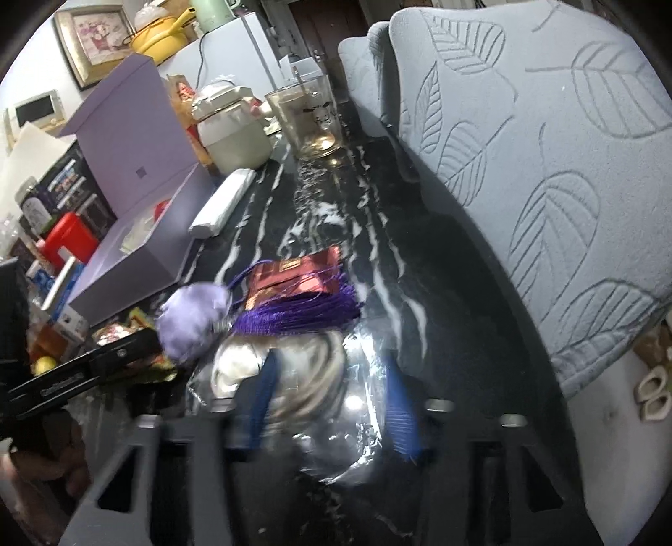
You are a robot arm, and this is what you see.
Prompt: What is the range offset of the spot at 178,248 behind the red-brown sachet seen at 298,272?
Response: 3.3 inches

Prompt: Give me the range from the camera to the purple tassel seen at 298,315.
Response: 5.3 inches

Prompt: What depth does the camera see the spot at 154,127 at?
Response: 11.3 inches

Prompt: Tell me the distance between the camera and the spot at 232,157.
Response: 13.2 inches

Prompt: How far does the camera sit from the spot at 206,452?
Response: 2.1 inches

Prompt: From the spot at 206,452, how far is the red-brown sachet seen at 298,272?
Response: 5.1 inches

Prompt: Find the distance between the purple tassel seen at 298,315 and the spot at 112,321.
Response: 11.7 inches

